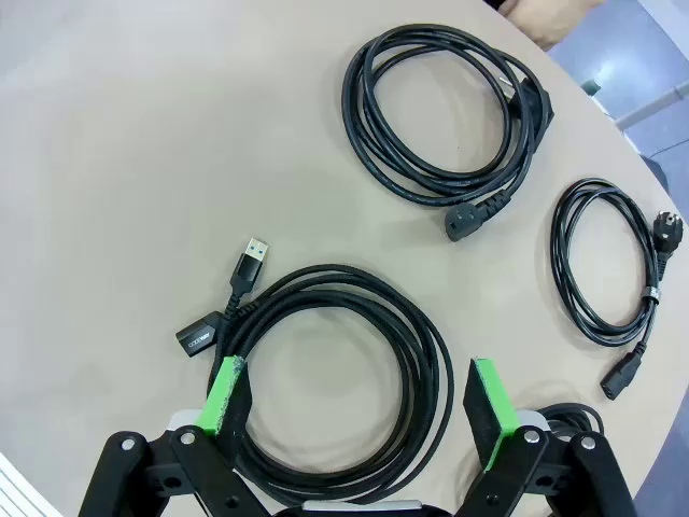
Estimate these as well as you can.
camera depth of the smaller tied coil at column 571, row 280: 27.4 cm
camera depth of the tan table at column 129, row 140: 23.9 cm
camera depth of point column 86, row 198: 22.9 cm
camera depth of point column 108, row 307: 22.5 cm
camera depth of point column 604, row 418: 28.2 cm
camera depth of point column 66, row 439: 20.6 cm
